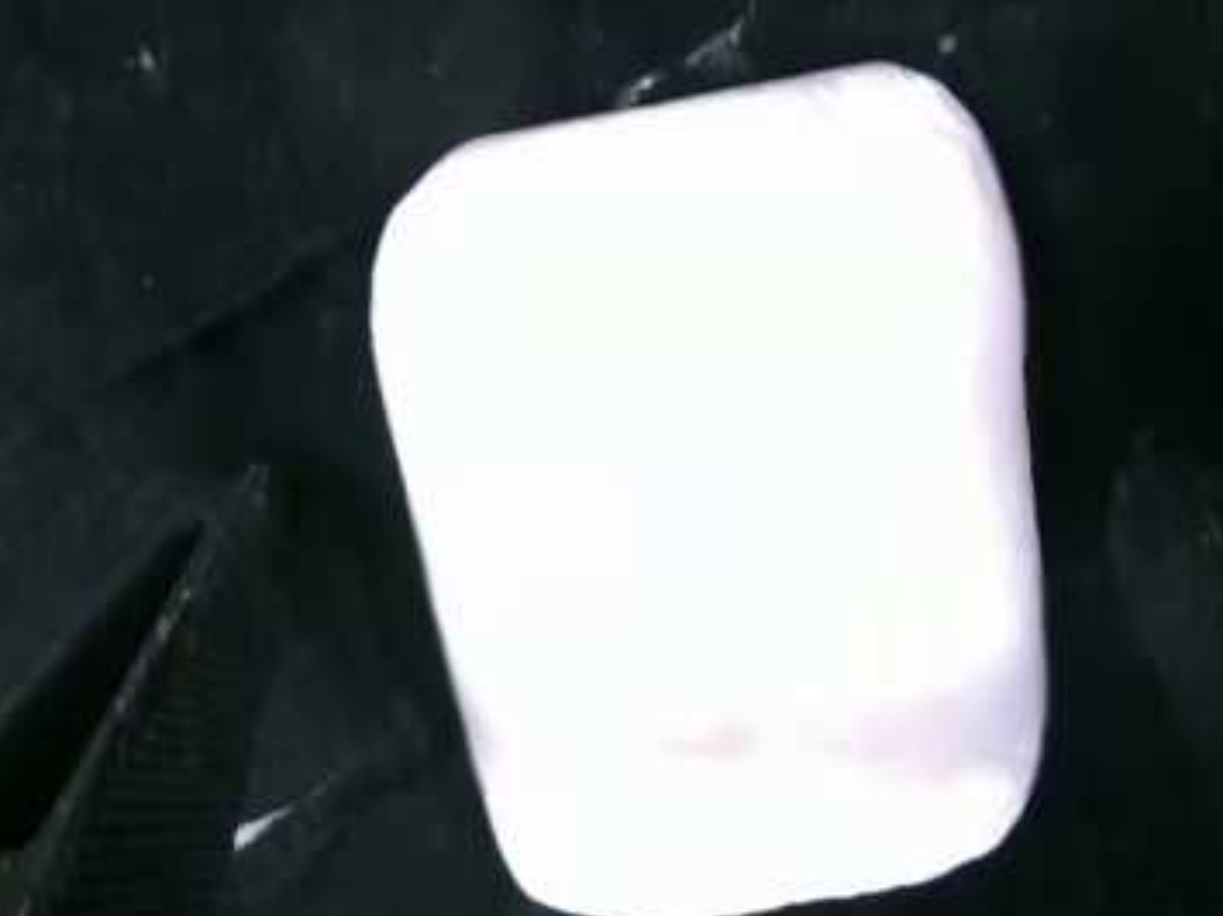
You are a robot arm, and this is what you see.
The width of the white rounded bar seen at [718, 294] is 0.059 meters.
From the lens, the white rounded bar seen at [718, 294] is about 0.099 meters away.
